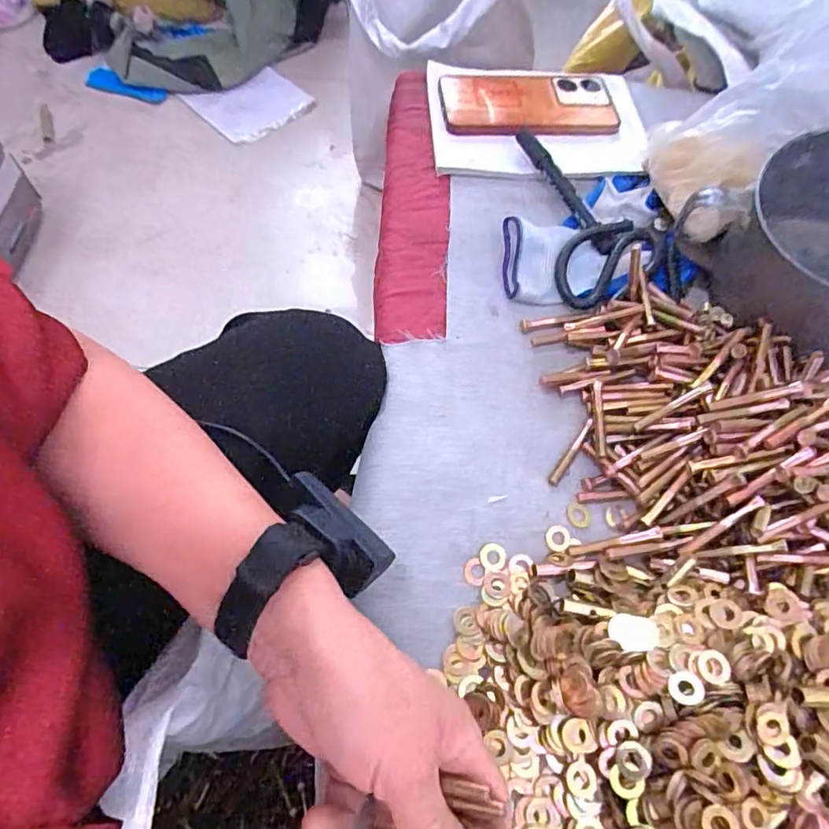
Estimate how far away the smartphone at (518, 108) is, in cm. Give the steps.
Edge pixels: (440, 104), (614, 105)
True span across the line of sight ~ 16.8 cm
Apparent span = sqrt((614 - 440)**2 + (105 - 104)**2) = 174 px
Focal length ~ 560 px
Depth = focal length * true span / apparent span = 560 * 16.8 / 174 = 54.1 cm
